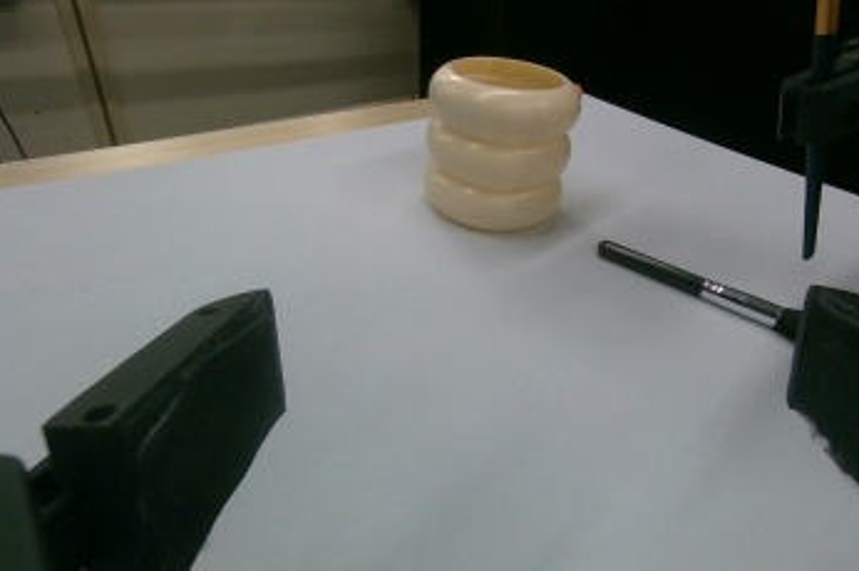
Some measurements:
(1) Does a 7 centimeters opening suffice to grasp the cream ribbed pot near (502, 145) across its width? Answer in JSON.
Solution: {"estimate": false}
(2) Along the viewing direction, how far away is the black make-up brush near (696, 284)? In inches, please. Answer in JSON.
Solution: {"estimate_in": 13.4}
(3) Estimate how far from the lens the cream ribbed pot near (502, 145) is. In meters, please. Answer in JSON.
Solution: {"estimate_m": 0.343}
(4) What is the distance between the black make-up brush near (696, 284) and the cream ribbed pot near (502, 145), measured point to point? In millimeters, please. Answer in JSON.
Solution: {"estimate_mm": 151}
